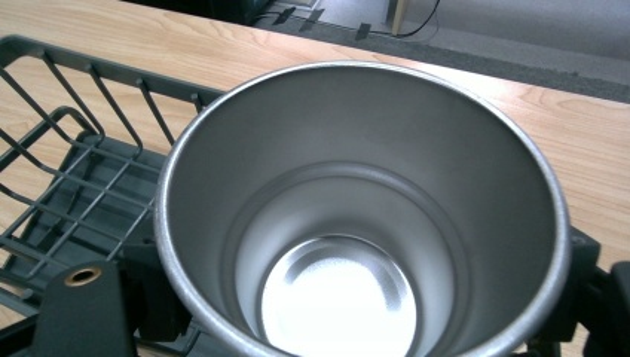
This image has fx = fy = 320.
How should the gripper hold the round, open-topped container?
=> Grip it firmly by its sides and keep it upright so it doesn't slip or tip.
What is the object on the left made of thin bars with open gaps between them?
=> It is a dark wire rack or basket.
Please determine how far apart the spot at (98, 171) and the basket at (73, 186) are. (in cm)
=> 1.6 cm.
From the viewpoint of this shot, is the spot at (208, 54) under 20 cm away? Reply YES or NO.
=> NO.
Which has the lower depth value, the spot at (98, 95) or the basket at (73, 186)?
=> The basket at (73, 186).
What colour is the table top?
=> The table top is a light wood brown.
